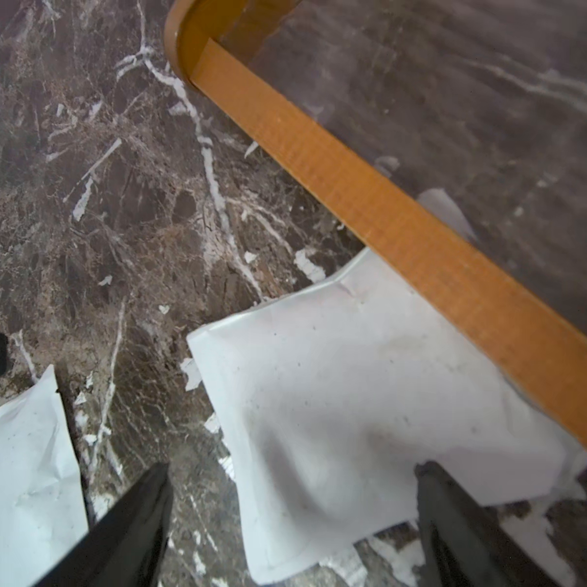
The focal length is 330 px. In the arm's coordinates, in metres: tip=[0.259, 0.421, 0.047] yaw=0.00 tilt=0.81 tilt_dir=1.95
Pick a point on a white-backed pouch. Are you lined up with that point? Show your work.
White-backed pouch: pixel (358, 406)
Going straight down, the gripper lands at: (318, 465)
Error right in the image ≈ 0.015 m
Error up in the image ≈ 0.019 m
Image right, in the arm's axes = (cos(yaw), sin(yaw)) = (cos(0.00), sin(0.00)) = (1.000, 0.000)
Image up, in the arm's axes = (-sin(yaw), cos(yaw)) = (0.000, 1.000)
Move = error right × image right + error up × image up = 0.015 × (1.000, 0.000) + 0.019 × (0.000, 1.000) = (0.015, 0.019) m
New position = tip + move = (0.259, 0.421) + (0.015, 0.019) = (0.274, 0.440) m
Length of the move = √(0.015² + 0.019²) = 0.024 m
Lined up (within 0.02 m)? 0.024 ≥ 0.02, so no
